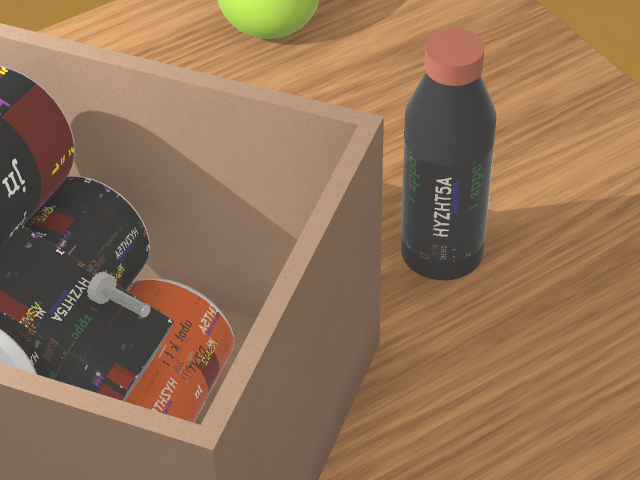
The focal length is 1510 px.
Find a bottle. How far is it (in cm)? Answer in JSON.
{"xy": [447, 159], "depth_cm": 79.2}
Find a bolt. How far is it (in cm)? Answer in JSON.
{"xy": [108, 291], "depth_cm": 69.7}
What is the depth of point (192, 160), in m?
0.766
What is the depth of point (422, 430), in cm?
79.3
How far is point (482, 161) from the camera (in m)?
0.802
